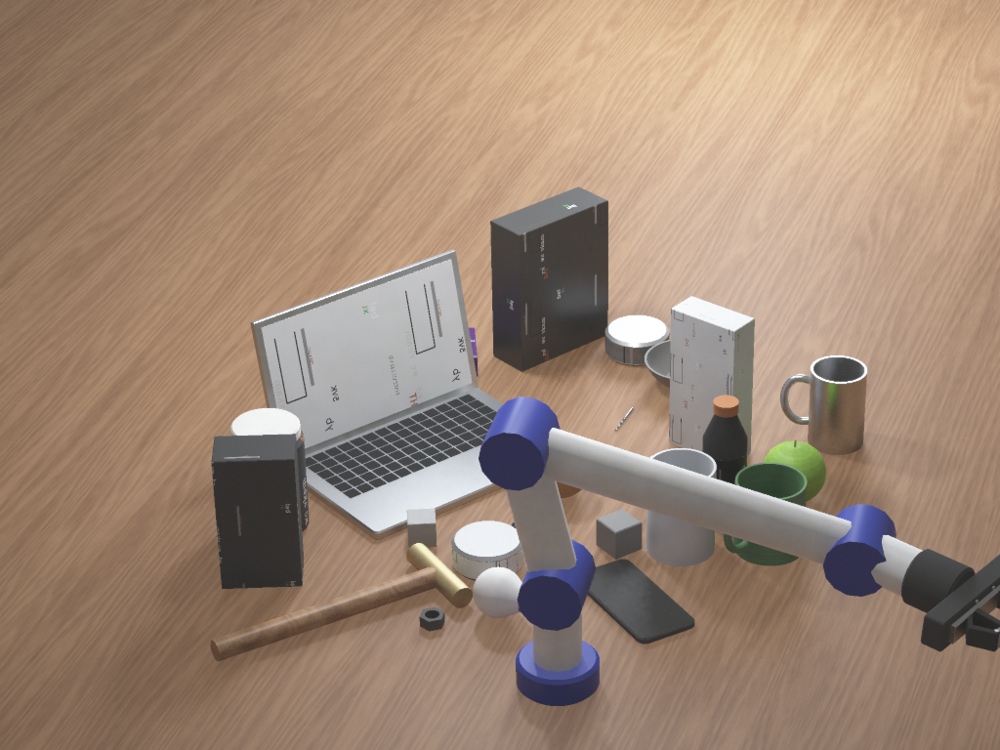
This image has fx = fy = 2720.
Query: Please report the distance between the lens and the point at column 331, row 255. Measure in metres. Digits only.
Result: 3.89
Query: In this picture, how far from the camera is the box at column 708, row 368? Measure in metres. Digits only.
Result: 3.32
Query: What's the distance to the hammer at column 351, row 604 from the camera position? Measure in metres. Digits only.
Result: 3.08
